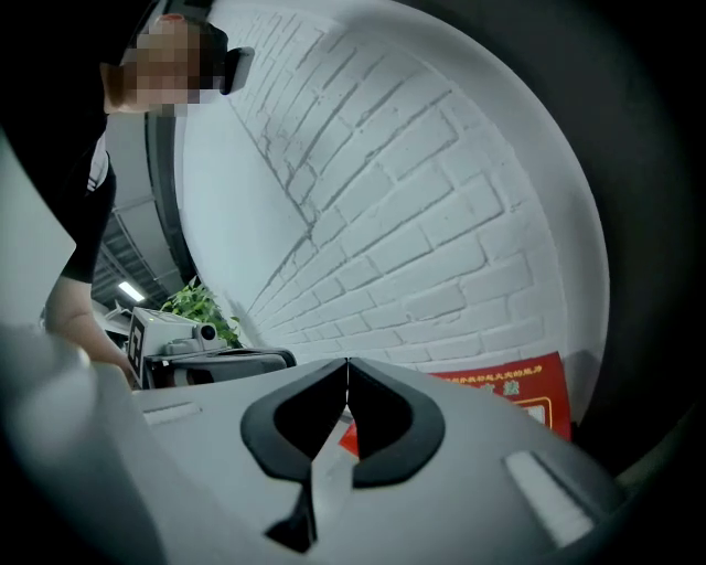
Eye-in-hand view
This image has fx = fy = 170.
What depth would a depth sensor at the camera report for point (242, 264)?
approximately 755 mm
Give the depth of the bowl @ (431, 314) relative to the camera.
I can't see the bowl here.
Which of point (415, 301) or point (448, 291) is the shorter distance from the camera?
point (448, 291)
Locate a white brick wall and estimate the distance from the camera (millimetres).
(441, 199), 222 mm
